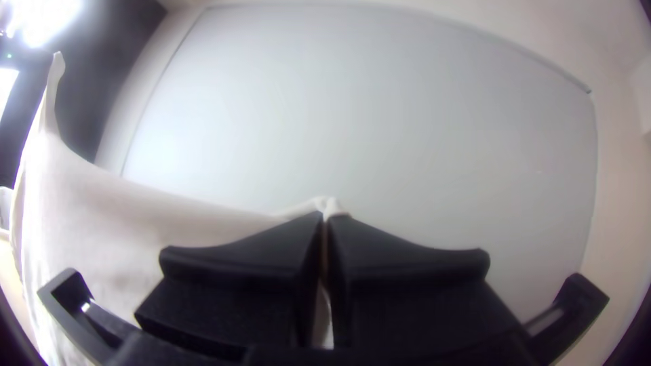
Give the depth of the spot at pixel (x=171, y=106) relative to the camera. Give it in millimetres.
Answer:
822 millimetres
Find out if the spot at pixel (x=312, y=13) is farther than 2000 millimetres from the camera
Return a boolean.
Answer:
false
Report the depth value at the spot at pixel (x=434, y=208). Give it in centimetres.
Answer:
49.3 centimetres
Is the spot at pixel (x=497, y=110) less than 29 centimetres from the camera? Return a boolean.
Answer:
false
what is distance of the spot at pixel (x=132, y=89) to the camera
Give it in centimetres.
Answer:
100.7 centimetres
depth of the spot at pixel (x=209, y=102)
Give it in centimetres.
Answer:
75.6 centimetres
